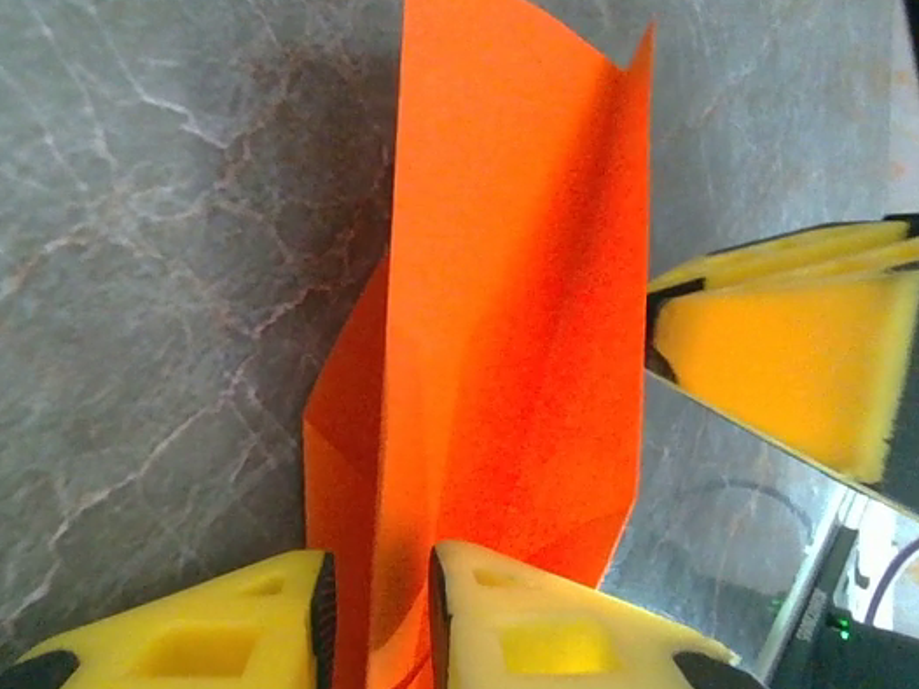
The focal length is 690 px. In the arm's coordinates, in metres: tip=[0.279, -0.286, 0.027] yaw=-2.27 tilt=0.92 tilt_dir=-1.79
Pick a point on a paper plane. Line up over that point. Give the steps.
Paper plane: pixel (521, 306)
Going straight down, the gripper lands at: (359, 571)
Offset right in the image ~ 0.045 m
Offset up in the image ~ 0.035 m
Image right, in the arm's axes = (cos(yaw), sin(yaw)) = (cos(-2.27), sin(-2.27)) = (-0.644, -0.765)
Image up, in the arm's axes = (-sin(yaw), cos(yaw)) = (0.765, -0.644)
Move = offset right * image right + offset up * image up = 0.045 * (-0.644, -0.765) + 0.035 * (0.765, -0.644) = (-0.002, -0.057) m
Goal = tip + move = (0.279, -0.286) + (-0.002, -0.057) = (0.277, -0.343) m
Length of the move = sqrt((-0.002)**2 + (-0.057)**2) = 0.057 m
Lined up to begin with (within 0.02 m)? 0.057 >= 0.02, so no
